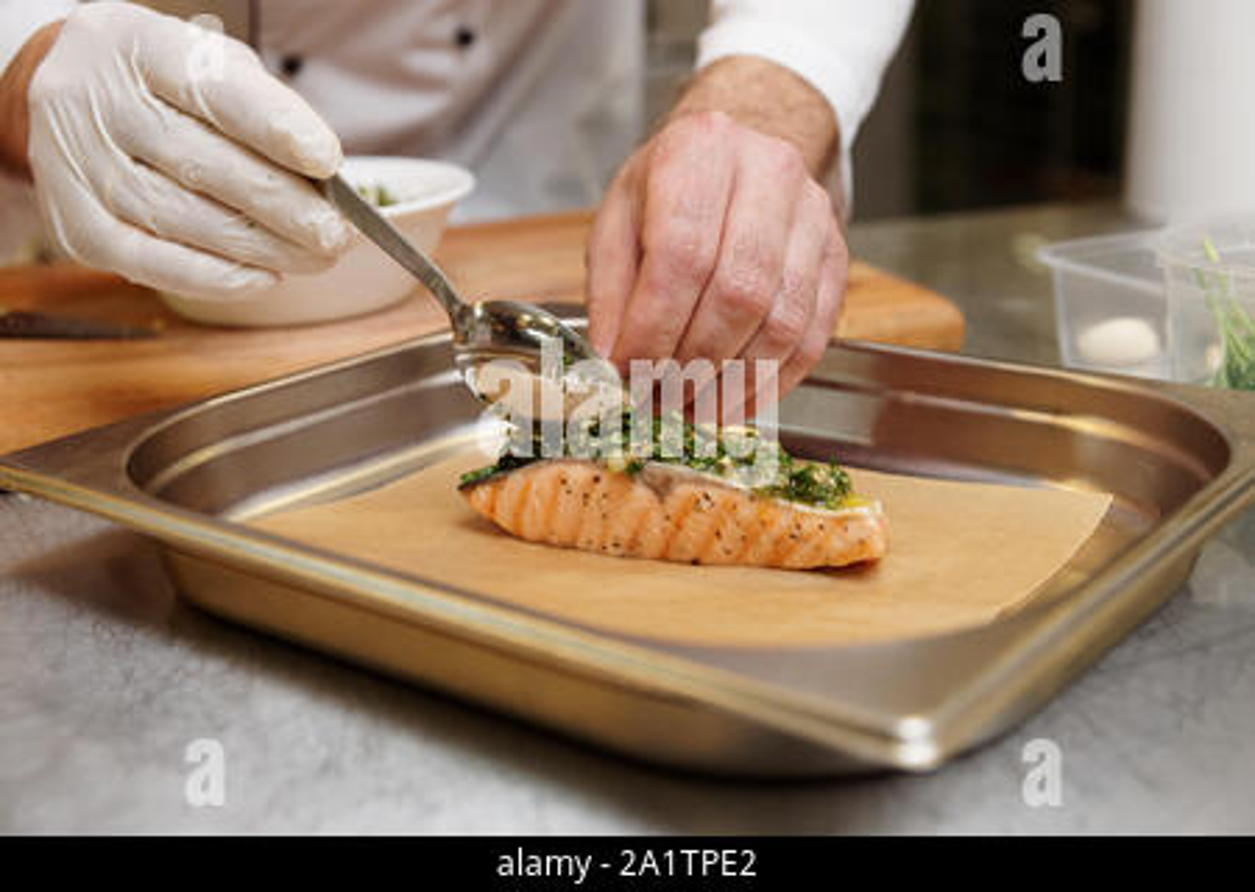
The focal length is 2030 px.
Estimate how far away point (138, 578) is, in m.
0.675
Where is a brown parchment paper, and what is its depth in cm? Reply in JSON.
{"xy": [732, 606], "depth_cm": 64.0}
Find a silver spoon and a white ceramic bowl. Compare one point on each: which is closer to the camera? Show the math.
Silver spoon: at (464, 319), depth ≈ 72.3 cm
White ceramic bowl: at (358, 263), depth ≈ 88.1 cm
Compare the depths: 72.3 < 88.1
Closer to the camera: silver spoon
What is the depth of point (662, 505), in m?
0.692
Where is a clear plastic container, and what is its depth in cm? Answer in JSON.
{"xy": [1111, 305], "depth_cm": 86.9}
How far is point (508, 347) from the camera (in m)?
0.720
